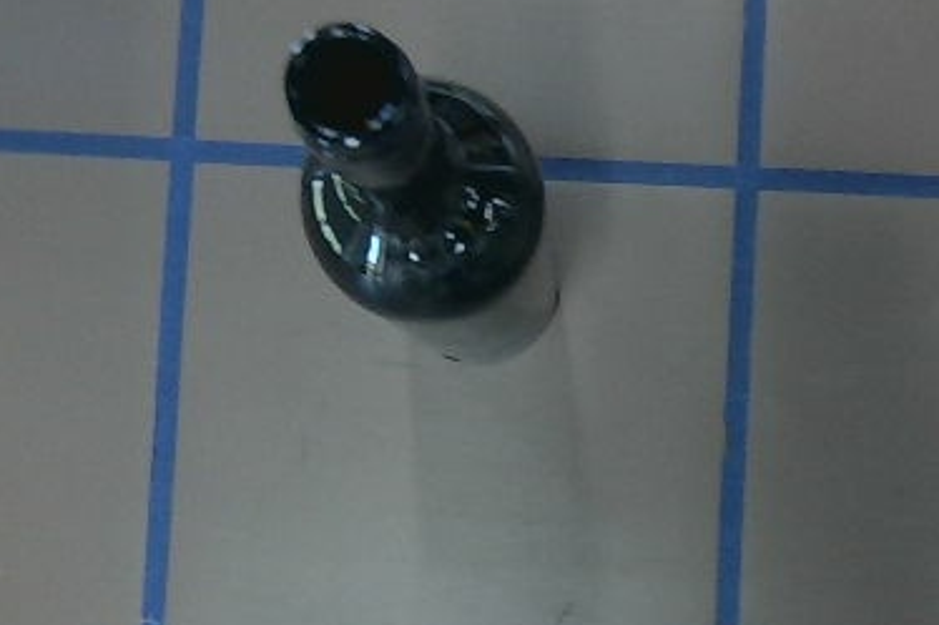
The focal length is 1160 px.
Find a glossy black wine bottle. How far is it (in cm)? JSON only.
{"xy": [423, 184], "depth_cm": 29.6}
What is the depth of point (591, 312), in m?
0.486
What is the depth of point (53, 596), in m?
0.486
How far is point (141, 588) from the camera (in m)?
0.486
